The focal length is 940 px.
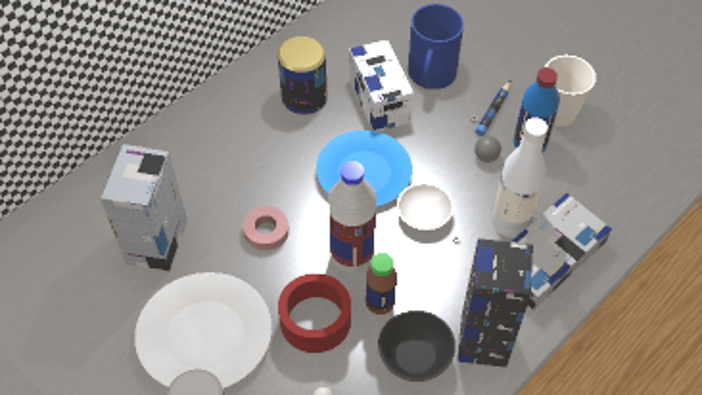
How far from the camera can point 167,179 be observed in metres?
1.30

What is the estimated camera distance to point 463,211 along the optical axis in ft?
4.72

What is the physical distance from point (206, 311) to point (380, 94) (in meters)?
0.43

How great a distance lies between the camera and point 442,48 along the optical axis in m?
1.50

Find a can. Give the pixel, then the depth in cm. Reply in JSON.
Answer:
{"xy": [302, 75], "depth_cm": 146.4}

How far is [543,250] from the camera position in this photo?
1.35 meters

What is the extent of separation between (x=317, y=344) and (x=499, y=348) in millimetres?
247

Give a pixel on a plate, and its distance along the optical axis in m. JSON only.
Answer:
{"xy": [204, 328], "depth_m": 1.324}

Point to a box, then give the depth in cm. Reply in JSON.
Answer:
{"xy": [495, 302], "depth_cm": 114.2}

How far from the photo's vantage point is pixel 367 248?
1339 millimetres

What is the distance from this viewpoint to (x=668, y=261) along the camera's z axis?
2404mm

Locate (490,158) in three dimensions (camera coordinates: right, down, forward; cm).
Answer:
(21.9, -6.2, 146.5)

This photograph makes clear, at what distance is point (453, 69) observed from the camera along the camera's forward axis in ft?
5.11

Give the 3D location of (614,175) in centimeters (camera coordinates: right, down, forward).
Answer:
(42.3, -3.6, 147.8)

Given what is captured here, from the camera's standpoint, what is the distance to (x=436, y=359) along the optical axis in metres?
1.29
